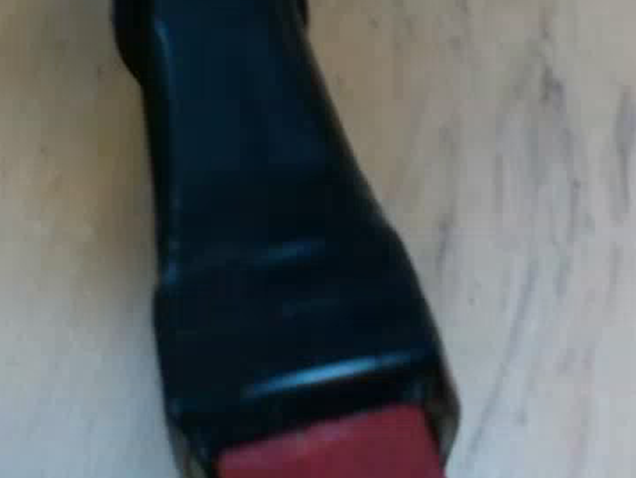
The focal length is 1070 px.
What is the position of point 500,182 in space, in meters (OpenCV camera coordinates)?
(0.050, -0.016, 0.304)

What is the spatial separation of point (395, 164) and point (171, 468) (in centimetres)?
10.6

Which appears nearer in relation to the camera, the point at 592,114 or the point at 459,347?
the point at 459,347

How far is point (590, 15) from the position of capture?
1.083 ft

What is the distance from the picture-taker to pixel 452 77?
321mm

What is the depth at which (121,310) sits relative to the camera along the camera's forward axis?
29.0cm

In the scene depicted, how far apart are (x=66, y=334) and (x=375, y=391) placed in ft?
0.589

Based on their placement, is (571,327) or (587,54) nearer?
(571,327)

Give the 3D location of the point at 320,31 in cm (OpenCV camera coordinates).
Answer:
(0.1, -6.3, 33.2)

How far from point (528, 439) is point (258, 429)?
0.160 meters

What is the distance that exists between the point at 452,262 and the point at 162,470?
0.095 m

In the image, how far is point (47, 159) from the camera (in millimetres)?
314

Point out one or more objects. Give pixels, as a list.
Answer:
- holder [260, 199]

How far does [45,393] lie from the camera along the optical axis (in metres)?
0.279

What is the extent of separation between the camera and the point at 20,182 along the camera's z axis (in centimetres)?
31.0

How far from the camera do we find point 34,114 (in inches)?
12.65

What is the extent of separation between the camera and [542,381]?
276mm
